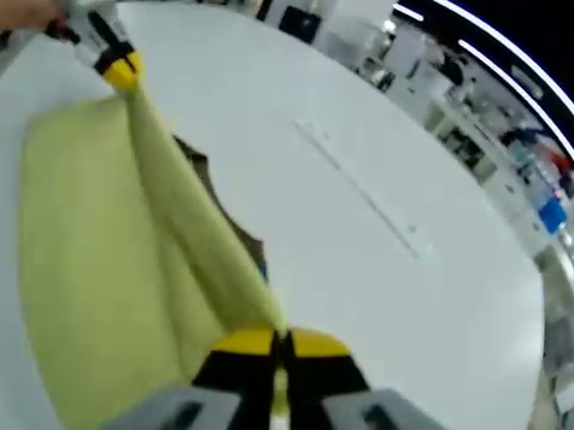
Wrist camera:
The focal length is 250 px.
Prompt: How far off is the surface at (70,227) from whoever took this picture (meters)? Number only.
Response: 0.140

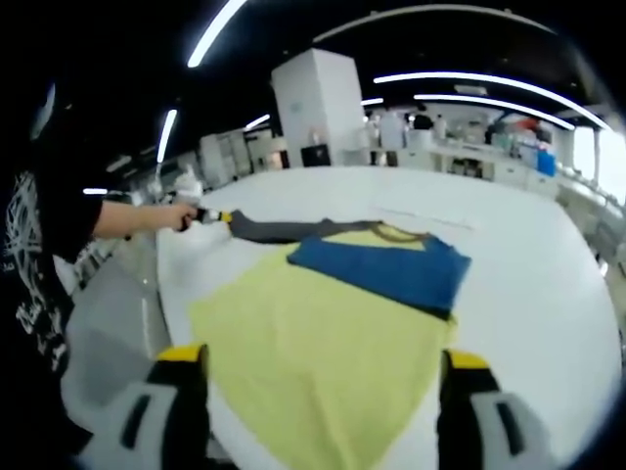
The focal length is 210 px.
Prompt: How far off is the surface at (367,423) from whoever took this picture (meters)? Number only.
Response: 0.136

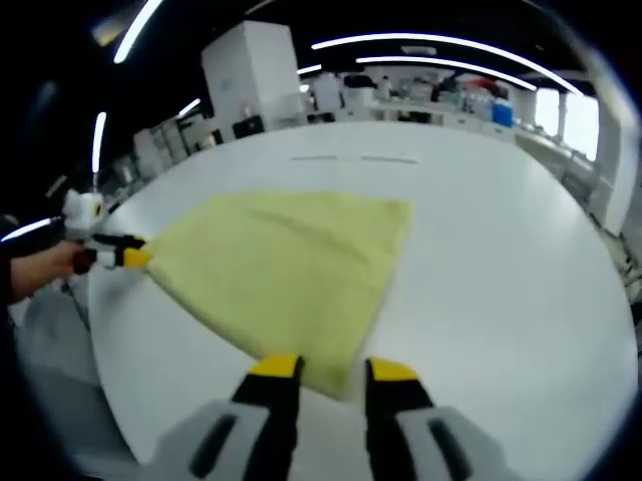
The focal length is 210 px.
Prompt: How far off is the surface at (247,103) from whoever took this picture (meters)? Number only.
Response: 2.005

